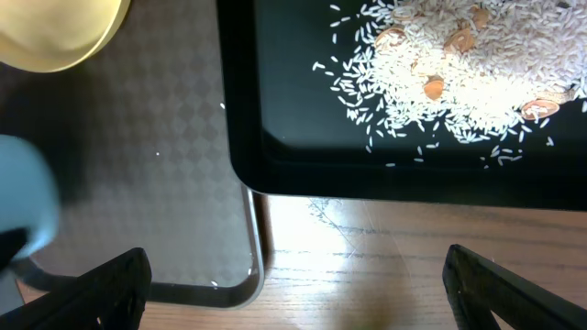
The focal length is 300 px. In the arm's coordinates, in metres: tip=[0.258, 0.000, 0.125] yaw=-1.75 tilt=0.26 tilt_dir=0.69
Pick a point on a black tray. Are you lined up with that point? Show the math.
Black tray: pixel (298, 154)
Spot straight below the gripper: (328, 164)
Error right in the image: about -0.023 m
Error up in the image: about 0.006 m
Image right, in the arm's axes = (cos(yaw), sin(yaw)) = (cos(-1.75), sin(-1.75)) = (-0.178, -0.984)
Image up, in the arm's axes = (-sin(yaw), cos(yaw)) = (0.984, -0.178)
Move = error right * image right + error up * image up = -0.023 * (-0.178, -0.984) + 0.006 * (0.984, -0.178) = (0.010, 0.022) m
Goal = tip + move = (0.258, 0.000) + (0.010, 0.022) = (0.268, 0.022) m
Distance to move = sqrt(0.010^2 + 0.022^2) = 0.024 m
Lined up (within 0.02 m)? 0.024 >= 0.02, so no
